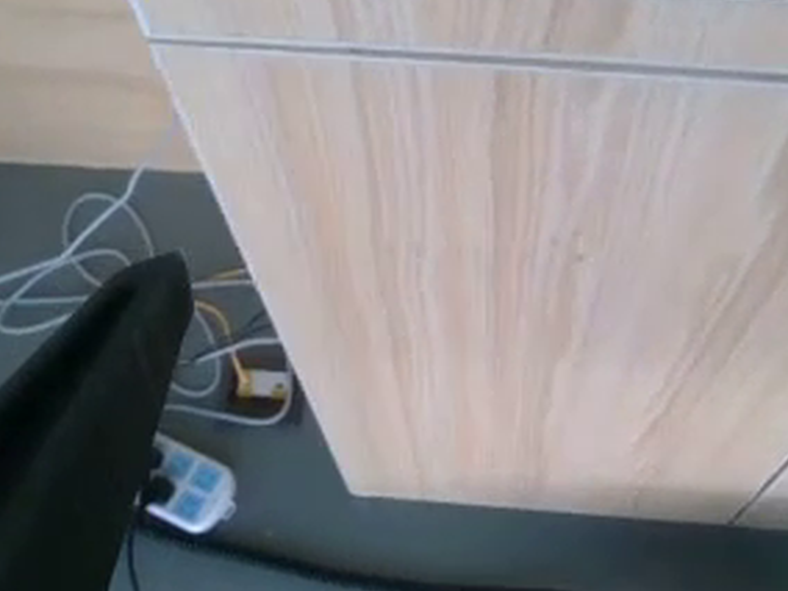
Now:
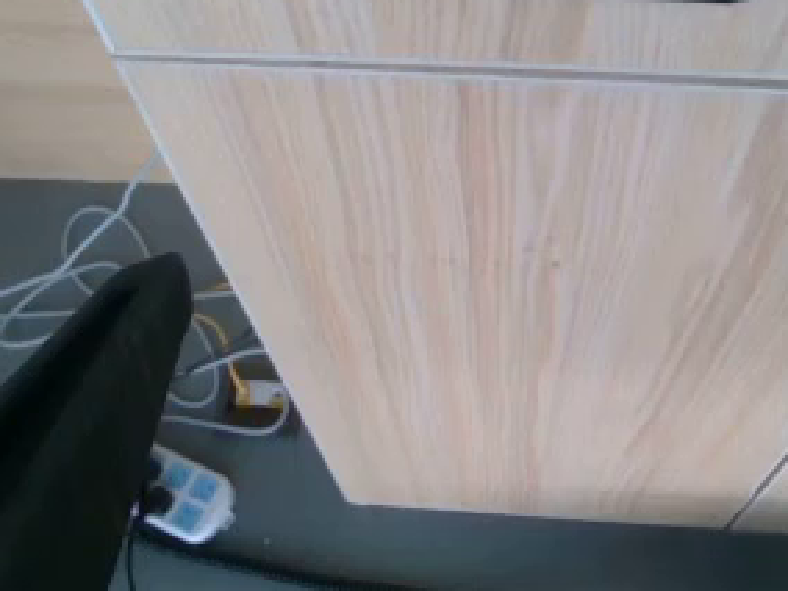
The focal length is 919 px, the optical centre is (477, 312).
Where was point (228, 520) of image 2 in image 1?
[230, 510]
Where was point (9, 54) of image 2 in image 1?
[15, 37]
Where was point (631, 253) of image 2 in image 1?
[657, 248]
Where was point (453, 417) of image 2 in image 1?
[465, 410]
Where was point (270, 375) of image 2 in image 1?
[276, 365]
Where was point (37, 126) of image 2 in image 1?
[41, 110]
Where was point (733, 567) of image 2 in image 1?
[735, 563]
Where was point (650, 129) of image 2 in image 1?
[686, 123]
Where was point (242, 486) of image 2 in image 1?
[244, 476]
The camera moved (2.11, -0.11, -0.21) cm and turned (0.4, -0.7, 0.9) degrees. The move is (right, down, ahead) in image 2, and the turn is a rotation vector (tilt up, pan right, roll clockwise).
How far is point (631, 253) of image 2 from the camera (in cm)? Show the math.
In image 1: (657, 248)
Lens distortion: small
Without the rotation = (657, 248) rotated by (-0.4, 0.7, -0.9) degrees = (668, 251)
Shift in x = 668 - 631 = 37 px
Pixels from centre = 668 - 477 = 191 px
Depth = (focal length * move right - pixels from centre * move ahead) / shift = (919 * 2.11 - 191 * (-0.21)) / 37 = (1939.09 - (-40.11)) / 37 = 1979.2 / 37 = 53.5 cm
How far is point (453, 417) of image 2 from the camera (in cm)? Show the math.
In image 1: (465, 410)
Lens distortion: small
Without the rotation = (465, 410) rotated by (-0.4, 0.7, -0.9) degrees = (478, 417)
Shift in x = 478 - 453 = 25 px
Pixels from centre = 478 - 477 = 1 px
Depth = (focal length * move right - pixels from centre * move ahead) / shift = (919 * 2.11 - 1 * (-0.21)) / 25 = (1939.09 - (-0.21)) / 25 = 1939.3 / 25 = 77.6 cm
